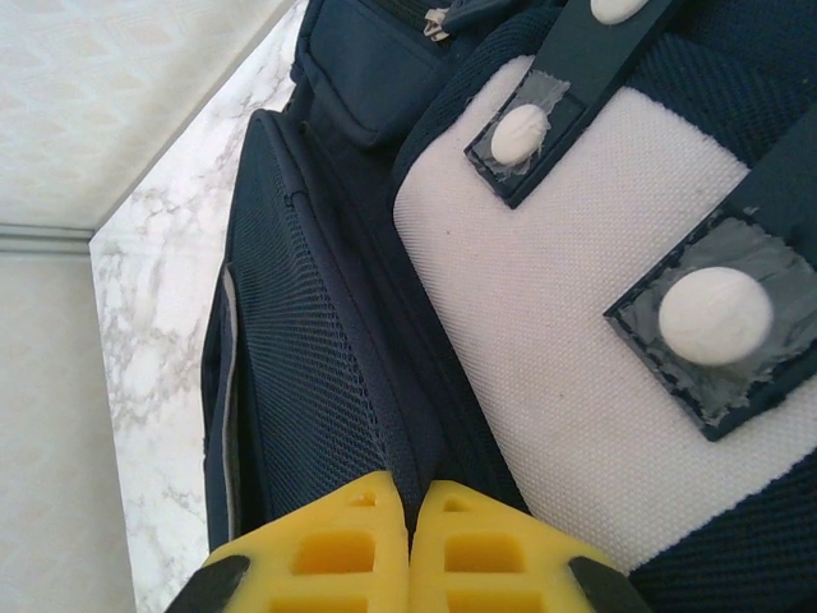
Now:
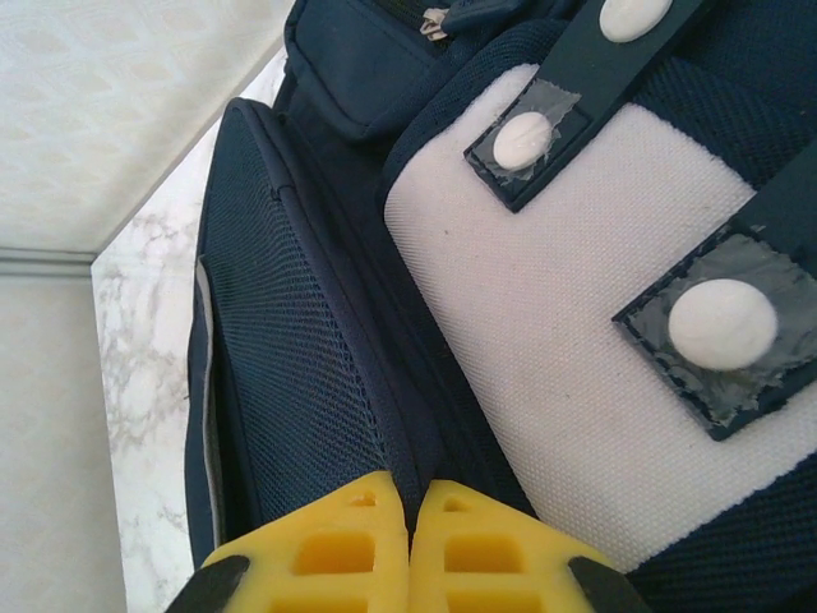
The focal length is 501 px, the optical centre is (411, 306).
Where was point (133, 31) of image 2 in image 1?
out of view
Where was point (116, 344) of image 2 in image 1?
[117, 322]
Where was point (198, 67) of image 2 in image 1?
[201, 31]
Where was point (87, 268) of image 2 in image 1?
[85, 245]
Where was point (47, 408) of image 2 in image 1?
[48, 387]
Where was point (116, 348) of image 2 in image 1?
[117, 326]
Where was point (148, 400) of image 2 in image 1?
[151, 379]
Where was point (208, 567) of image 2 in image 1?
on the gripper
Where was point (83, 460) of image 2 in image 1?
[85, 439]
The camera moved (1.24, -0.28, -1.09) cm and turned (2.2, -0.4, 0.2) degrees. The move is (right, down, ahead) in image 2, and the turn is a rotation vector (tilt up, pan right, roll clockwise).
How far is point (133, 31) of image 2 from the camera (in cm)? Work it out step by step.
Match in image 1: out of view, so can't triangulate
Depth by eye: about 34.5 cm
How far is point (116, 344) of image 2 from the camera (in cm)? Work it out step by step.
Match in image 1: (117, 322)
Lens distortion: small
Corrected for the turn = (117, 322) rotated by (-2.2, 0.4, -0.2) degrees = (121, 342)
Shift in x = 121 - 116 = 5 px, too small to triangulate
Depth by eye: about 61.1 cm
